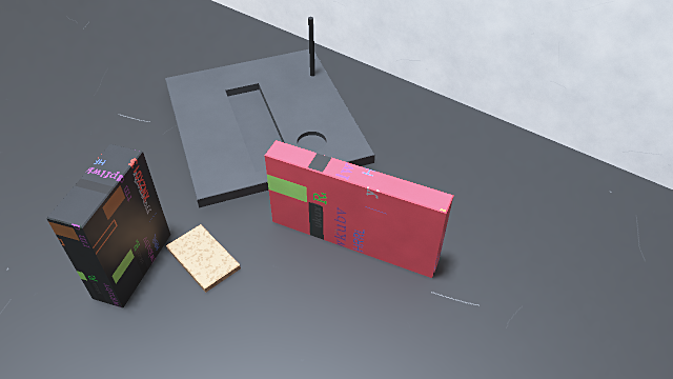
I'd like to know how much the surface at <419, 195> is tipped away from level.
Approximately 0°
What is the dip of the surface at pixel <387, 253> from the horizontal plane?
Approximately 90°
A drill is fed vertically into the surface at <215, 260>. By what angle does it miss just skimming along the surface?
Approximately 90°
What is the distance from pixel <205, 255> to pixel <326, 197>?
Approximately 11.1 cm
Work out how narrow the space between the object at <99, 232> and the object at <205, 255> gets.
Approximately 0.5 cm
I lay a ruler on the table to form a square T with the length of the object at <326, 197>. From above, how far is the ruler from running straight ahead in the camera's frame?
Approximately 24°
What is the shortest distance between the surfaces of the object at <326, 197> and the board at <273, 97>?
Approximately 2.4 cm
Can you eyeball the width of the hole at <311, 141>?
Approximately 2.8 cm
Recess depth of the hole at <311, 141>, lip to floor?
Approximately 0.5 cm
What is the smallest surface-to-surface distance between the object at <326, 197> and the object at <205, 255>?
Approximately 4.9 cm
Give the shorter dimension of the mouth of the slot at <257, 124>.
Approximately 3.6 cm
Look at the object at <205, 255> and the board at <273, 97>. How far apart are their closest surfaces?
Approximately 2.4 cm
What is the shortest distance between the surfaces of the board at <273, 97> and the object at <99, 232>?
Approximately 3.6 cm
